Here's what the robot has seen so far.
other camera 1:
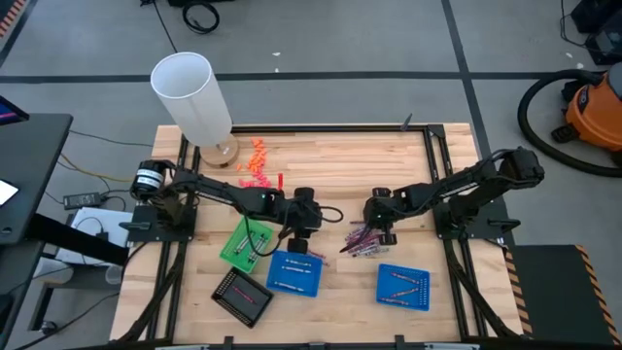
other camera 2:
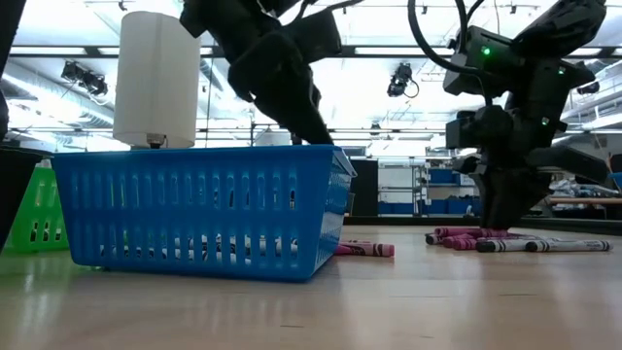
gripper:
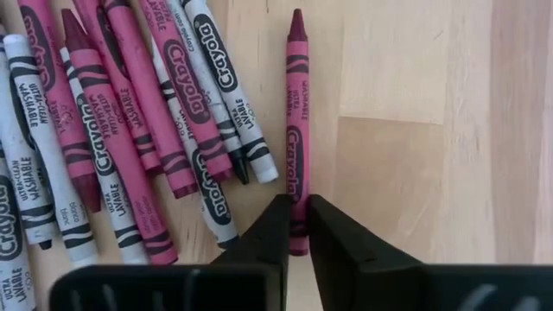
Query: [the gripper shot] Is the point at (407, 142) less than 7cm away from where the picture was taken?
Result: No
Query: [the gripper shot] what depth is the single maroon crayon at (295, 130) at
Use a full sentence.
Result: The depth of the single maroon crayon at (295, 130) is 10.1cm.
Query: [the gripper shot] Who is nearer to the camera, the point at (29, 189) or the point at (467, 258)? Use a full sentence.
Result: Of the point at (467, 258) and the point at (29, 189), the one nearer the lens is the point at (29, 189).
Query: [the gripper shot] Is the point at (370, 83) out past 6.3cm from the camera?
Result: Yes
